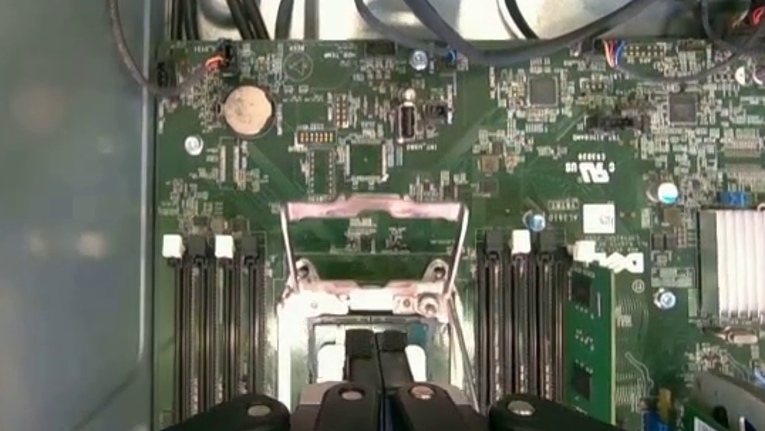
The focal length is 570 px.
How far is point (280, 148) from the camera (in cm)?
23.6
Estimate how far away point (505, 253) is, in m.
0.23
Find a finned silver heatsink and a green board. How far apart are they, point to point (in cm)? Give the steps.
Finned silver heatsink: pixel (748, 248), depth: about 22.1 cm
Green board: pixel (578, 142), depth: about 23.3 cm
Difference across the image: about 7.6 cm
Depth difference = 23.3 - 22.1 = 1.2 cm
Straight-line distance = sqrt(difference across the image^2 + depth difference^2) = sqrt(7.6^2 + 1.2^2) = 7.7 cm
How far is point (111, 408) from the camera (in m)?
0.20
